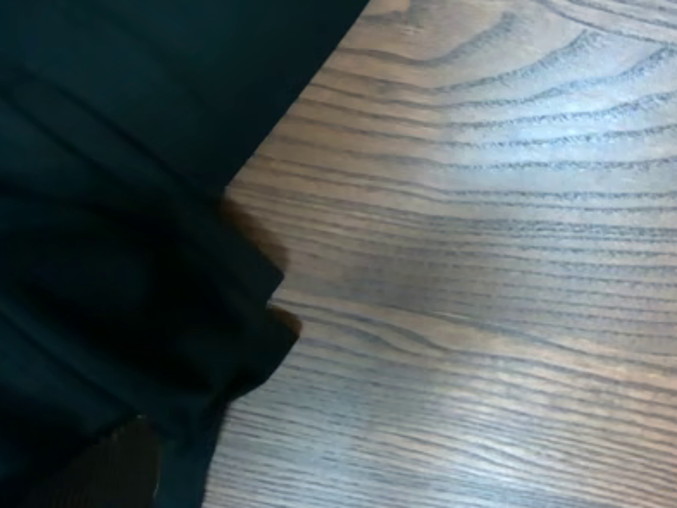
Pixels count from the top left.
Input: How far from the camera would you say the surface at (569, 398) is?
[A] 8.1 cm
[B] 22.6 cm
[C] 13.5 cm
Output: B
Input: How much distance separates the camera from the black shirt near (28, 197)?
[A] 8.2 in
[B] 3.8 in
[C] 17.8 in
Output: A
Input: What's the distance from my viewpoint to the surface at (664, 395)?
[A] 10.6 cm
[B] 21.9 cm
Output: B
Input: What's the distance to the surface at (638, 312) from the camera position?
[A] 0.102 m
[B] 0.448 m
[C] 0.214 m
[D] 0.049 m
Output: C
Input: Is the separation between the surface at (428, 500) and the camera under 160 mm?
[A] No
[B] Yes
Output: A
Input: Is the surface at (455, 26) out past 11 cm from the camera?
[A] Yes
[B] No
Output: A
